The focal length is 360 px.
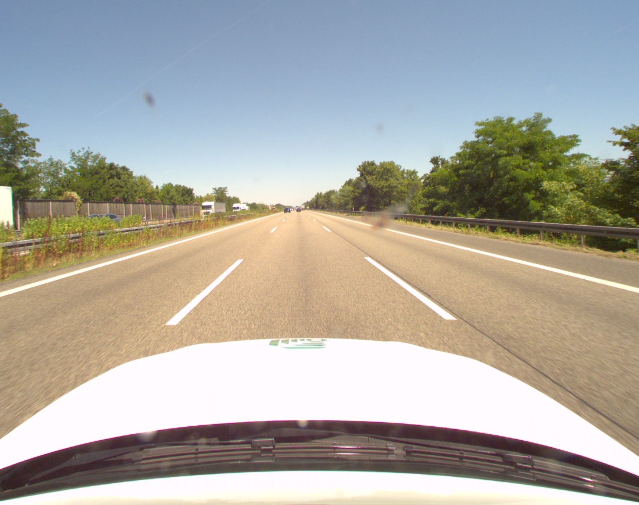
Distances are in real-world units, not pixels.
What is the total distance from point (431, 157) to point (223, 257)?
3241 centimetres

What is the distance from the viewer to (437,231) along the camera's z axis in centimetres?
2122

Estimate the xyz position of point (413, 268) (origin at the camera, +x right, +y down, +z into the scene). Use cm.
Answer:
(223, 34, 895)

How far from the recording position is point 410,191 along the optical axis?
44530 millimetres

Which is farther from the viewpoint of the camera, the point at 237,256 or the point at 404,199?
the point at 404,199

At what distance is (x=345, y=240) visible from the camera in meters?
15.9

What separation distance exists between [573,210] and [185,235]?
65.2 feet

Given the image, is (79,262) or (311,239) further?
(311,239)

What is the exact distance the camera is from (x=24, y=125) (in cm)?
3237

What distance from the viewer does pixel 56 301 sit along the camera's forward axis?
236 inches

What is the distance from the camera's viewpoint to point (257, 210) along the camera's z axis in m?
73.4

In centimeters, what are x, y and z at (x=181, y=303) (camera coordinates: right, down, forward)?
(-227, 80, 581)

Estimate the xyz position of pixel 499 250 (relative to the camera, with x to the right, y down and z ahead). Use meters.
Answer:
(5.86, -0.14, 12.30)

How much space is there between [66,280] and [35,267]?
2.25 metres

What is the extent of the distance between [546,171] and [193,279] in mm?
24656

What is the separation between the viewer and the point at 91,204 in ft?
153

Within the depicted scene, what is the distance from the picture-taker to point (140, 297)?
6.23 m

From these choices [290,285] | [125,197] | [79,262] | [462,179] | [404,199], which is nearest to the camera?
[290,285]

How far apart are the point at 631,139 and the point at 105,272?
19798mm

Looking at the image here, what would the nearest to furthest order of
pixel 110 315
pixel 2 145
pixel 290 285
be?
pixel 110 315, pixel 290 285, pixel 2 145

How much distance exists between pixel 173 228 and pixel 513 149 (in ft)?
81.2

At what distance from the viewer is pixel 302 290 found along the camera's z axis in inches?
262
